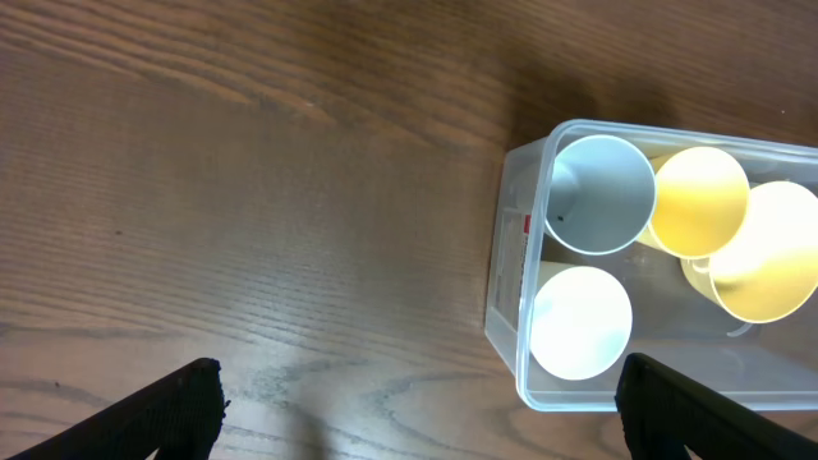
Q1. How far off are the gripper fingertips from the yellow cup at pixel <703, 185> in centimeters? A rough figure will do. Just the number.
A1. 30

